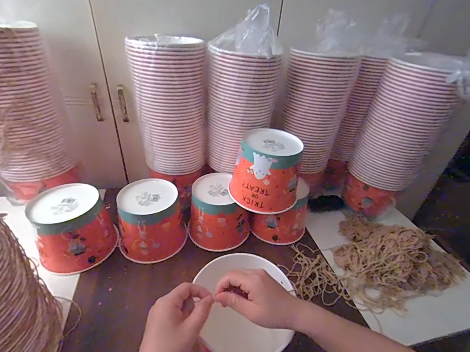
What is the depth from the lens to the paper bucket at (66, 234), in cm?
55.8
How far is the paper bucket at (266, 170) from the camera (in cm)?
56.0
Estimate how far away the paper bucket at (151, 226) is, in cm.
59.3
